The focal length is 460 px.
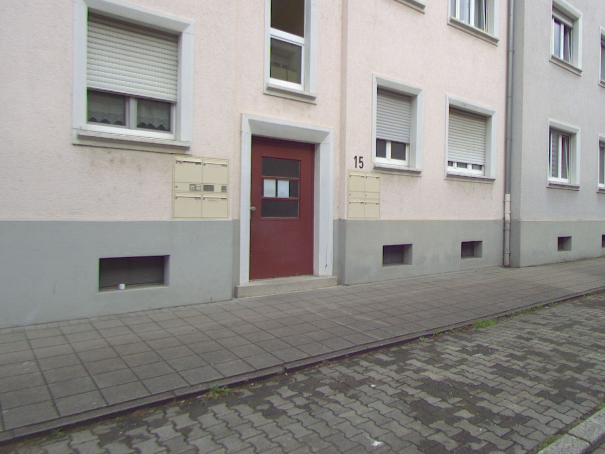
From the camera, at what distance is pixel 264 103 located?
692cm

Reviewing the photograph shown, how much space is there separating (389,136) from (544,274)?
439 cm

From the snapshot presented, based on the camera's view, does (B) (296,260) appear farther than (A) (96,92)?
Yes

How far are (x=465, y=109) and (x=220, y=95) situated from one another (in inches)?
233

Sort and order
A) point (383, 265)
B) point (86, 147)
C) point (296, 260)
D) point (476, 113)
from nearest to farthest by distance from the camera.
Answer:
1. point (86, 147)
2. point (296, 260)
3. point (383, 265)
4. point (476, 113)

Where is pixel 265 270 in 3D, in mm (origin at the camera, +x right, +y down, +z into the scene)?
(-553, 651, 7277)

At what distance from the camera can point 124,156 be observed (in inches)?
225

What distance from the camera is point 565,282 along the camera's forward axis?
8499mm

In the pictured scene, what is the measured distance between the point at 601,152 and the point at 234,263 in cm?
1192

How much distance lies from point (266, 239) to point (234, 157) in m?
1.34

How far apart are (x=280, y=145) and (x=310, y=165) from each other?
650mm

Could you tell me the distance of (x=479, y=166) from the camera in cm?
1055

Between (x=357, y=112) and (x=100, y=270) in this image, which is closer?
(x=100, y=270)

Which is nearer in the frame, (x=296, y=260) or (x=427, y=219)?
(x=296, y=260)

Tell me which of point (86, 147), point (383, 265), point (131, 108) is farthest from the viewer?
point (383, 265)

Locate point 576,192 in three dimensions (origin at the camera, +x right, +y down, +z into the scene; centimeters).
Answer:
(747, -91, 1200)

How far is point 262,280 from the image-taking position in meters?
7.10

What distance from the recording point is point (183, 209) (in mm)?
6115

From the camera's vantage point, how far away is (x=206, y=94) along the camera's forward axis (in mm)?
6270

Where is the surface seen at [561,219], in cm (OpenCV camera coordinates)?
(667, -19, 1141)

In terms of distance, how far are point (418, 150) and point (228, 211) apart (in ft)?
13.7

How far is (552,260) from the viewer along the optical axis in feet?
36.6

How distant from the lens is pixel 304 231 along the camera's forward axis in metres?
7.64
